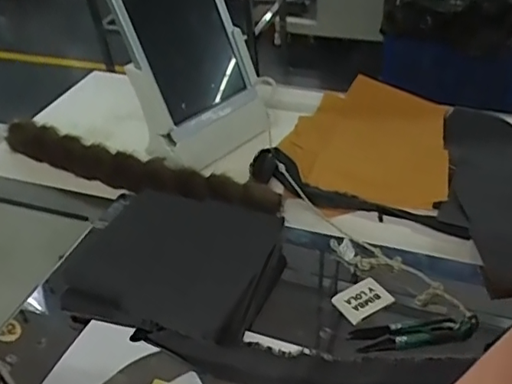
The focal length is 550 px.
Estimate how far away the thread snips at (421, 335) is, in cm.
48.8
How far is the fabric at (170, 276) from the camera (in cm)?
53.4
